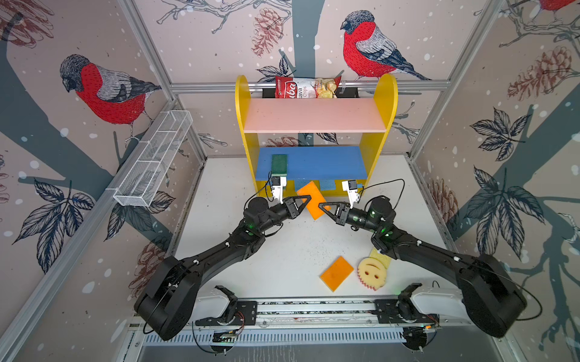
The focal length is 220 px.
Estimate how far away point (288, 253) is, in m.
0.89
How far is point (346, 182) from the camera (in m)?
0.71
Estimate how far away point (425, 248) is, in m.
0.55
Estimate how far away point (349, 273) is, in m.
0.83
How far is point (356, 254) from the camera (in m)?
0.88
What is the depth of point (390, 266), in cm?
84.7
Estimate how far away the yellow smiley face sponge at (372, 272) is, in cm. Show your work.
Physical size ≈ 10.7 cm
Opposite edges: (362, 282), (382, 262)
Apparent size = √((382 − 362)² + (282 − 262)²) = 28 px
Depth = focal length × physical size ÷ apparent size = 220 × 10.7 ÷ 28 = 84.1 cm
